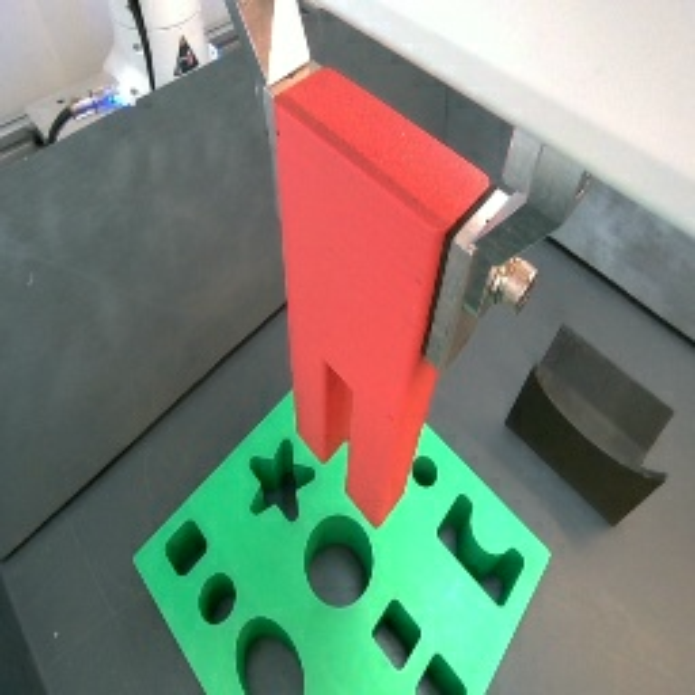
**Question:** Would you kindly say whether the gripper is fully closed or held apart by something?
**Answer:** Held apart, closed around an object

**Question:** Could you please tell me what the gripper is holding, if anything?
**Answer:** A red block with a notch

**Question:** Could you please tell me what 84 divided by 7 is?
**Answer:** 12

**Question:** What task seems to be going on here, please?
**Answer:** Inserting shapes into matching holes

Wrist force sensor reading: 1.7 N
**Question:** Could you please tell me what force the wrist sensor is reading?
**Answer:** The wrist force sensor is reading 1.7 N.

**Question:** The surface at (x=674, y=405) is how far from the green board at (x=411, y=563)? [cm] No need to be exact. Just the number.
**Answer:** 34

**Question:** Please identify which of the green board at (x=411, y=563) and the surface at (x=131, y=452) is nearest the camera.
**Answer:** green board at (x=411, y=563)

